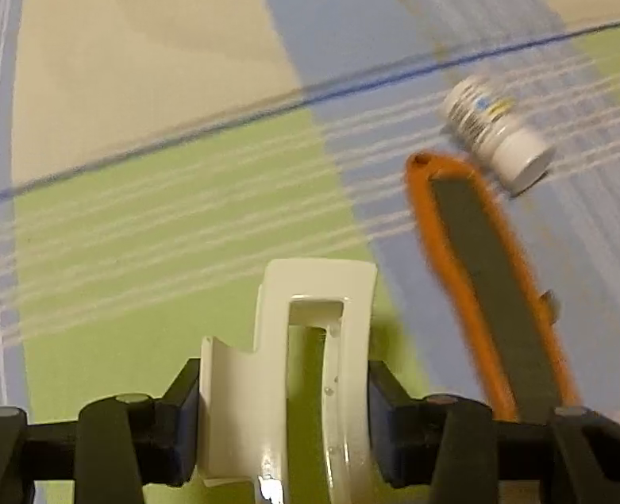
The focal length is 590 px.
Q1. What distance is there between pixel x=220, y=20 and pixel x=357, y=498?
1: 0.246 m
2: 0.135 m
3: 0.074 m
A1. 1

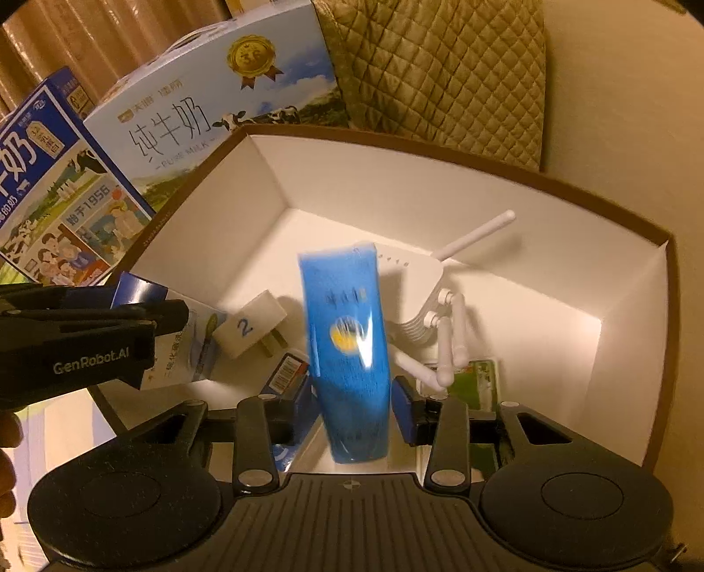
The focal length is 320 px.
Q2. What distance is there between pixel x=148, y=148 and pixel x=256, y=112?
1: 0.079 m
2: 0.132 m
A2. 2

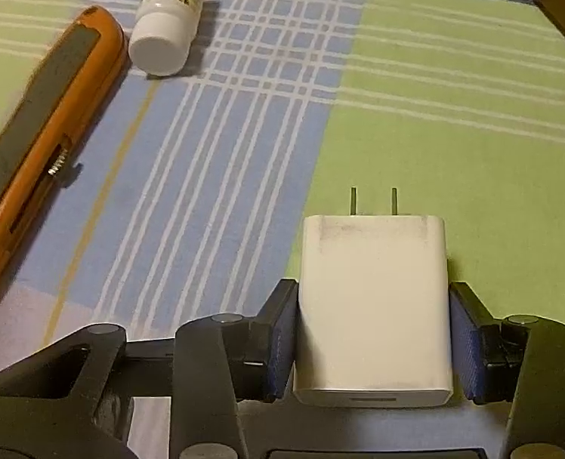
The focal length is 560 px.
Q3. What distance is there between pixel x=168, y=247 and pixel x=255, y=383?
1: 0.186 m
2: 0.103 m
A3. 2

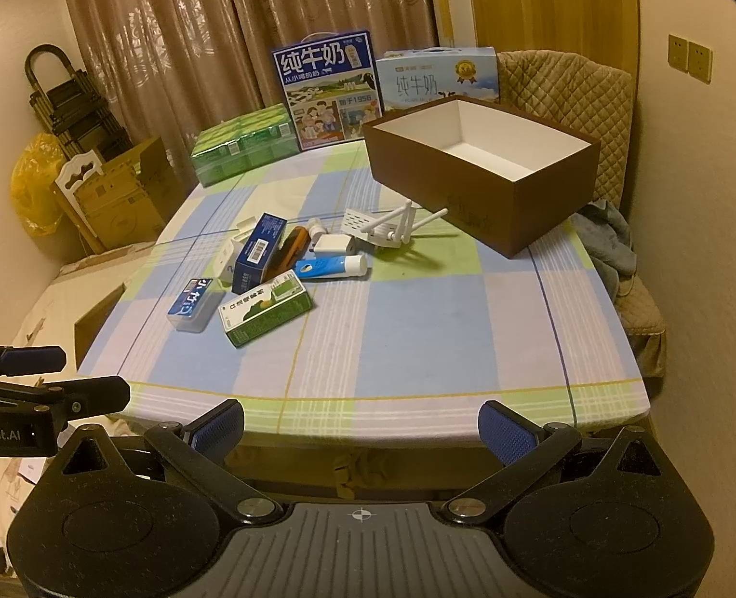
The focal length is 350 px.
Q4. What distance is there between pixel x=529, y=226 and pixel x=389, y=344?
1: 0.077 m
2: 0.245 m
3: 0.137 m
4: 0.436 m
A4. 2

